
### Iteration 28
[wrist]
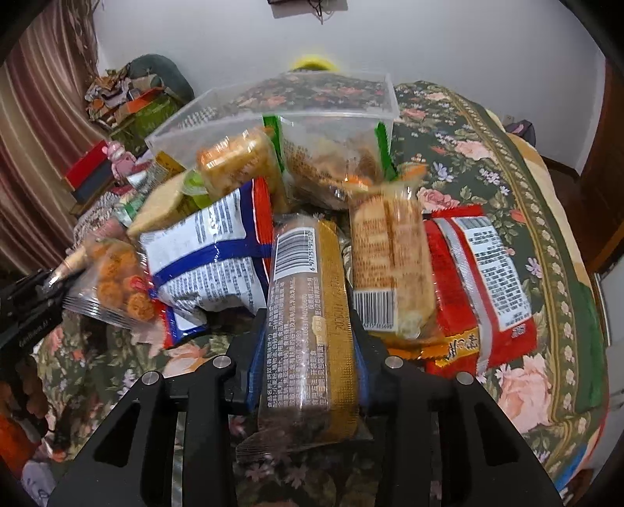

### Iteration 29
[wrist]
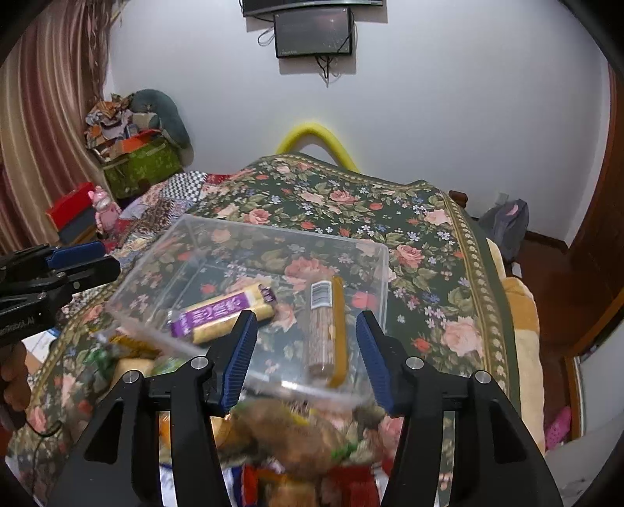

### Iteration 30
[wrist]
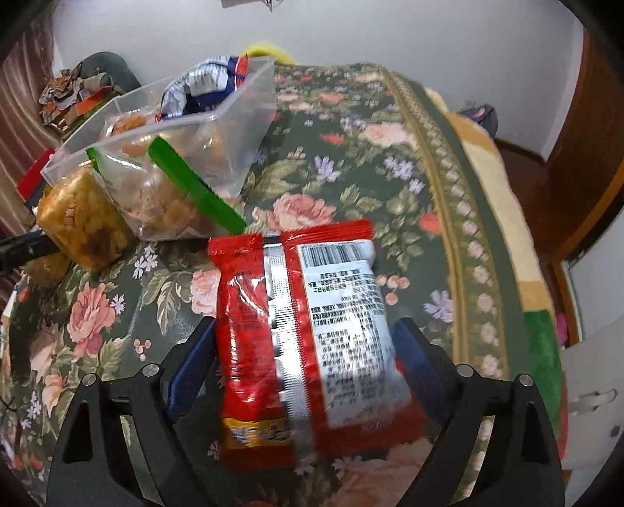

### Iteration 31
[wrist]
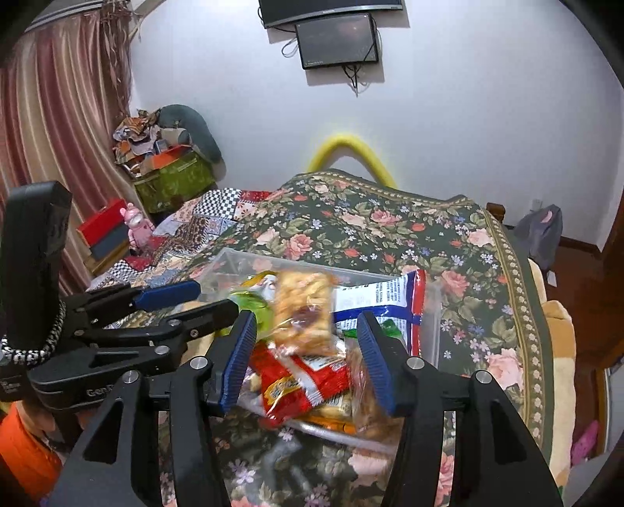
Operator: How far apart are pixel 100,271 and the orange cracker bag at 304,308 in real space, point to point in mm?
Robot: 1089
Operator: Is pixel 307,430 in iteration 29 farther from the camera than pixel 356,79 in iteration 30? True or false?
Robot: false
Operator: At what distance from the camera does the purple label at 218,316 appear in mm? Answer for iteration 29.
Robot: 236
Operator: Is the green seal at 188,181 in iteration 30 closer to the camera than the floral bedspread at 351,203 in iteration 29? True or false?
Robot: true
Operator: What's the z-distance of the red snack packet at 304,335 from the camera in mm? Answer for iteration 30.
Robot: 93
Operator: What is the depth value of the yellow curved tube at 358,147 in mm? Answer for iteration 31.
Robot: 1235
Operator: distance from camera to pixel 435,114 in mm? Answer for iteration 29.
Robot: 993
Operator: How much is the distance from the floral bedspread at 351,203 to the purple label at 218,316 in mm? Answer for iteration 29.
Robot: 380
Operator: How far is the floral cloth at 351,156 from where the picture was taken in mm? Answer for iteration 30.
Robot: 192
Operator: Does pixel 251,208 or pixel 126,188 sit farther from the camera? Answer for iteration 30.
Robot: pixel 251,208
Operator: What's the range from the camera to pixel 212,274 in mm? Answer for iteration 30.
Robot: 134
